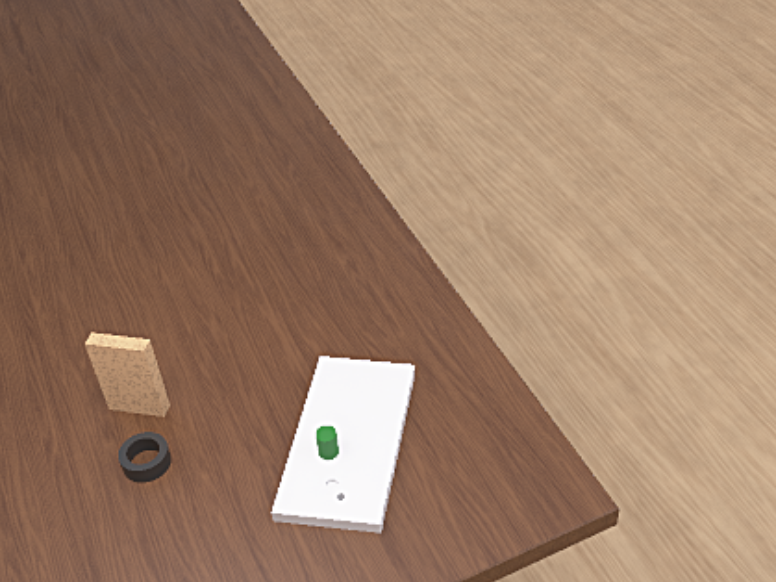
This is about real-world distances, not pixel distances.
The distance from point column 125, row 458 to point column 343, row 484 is 22 centimetres.
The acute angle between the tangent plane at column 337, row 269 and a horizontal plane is 0 degrees.
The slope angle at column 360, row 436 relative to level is 0 degrees.
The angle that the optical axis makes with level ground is 43 degrees.
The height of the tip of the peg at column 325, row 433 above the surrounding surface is 3 centimetres.
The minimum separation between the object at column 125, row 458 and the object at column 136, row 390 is 3 centimetres.
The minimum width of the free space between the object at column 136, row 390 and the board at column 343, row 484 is 14 centimetres.
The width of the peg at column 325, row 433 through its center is 2 centimetres.
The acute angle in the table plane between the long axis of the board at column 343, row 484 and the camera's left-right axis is 80 degrees.
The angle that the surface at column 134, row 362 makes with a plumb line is 0 degrees.
